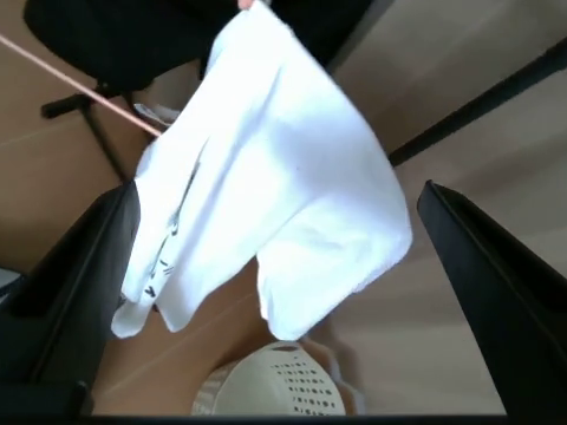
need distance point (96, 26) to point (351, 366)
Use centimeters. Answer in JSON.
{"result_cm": 125.4}
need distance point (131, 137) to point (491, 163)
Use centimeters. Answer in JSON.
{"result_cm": 109.7}
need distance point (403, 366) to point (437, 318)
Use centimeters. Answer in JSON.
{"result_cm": 27.2}
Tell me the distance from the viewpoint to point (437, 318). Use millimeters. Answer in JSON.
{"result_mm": 916}
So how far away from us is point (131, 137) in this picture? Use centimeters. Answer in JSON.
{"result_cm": 128.9}
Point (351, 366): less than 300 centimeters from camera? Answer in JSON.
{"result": true}
